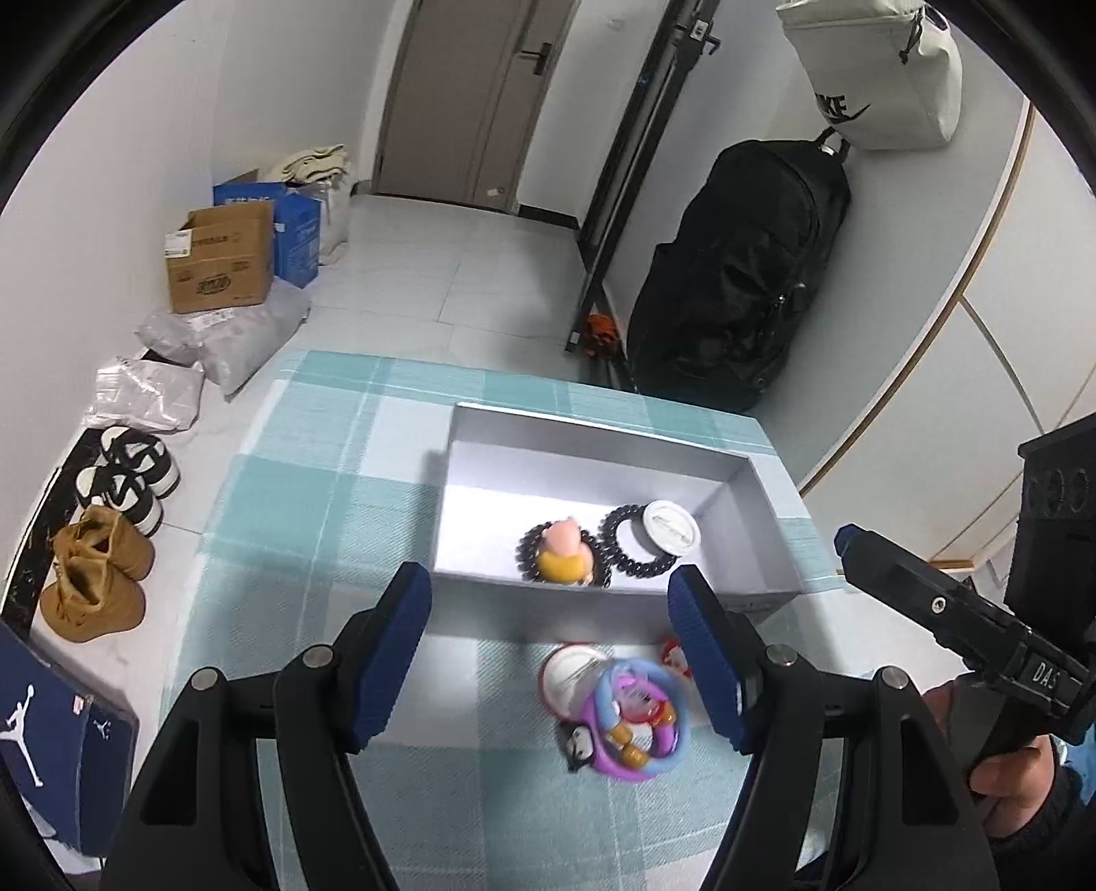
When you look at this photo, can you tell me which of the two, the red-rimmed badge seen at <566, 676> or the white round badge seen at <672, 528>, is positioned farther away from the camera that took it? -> The farther one is the white round badge.
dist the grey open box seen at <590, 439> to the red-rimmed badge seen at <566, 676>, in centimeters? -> My estimate is 12 cm.
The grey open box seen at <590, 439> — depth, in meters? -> Depth: 0.23 m.
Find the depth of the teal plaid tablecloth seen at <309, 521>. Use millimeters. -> About 203 mm from the camera.
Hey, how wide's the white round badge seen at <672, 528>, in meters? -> Close to 0.04 m.
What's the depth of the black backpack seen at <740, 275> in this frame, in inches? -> Roughly 17 in.
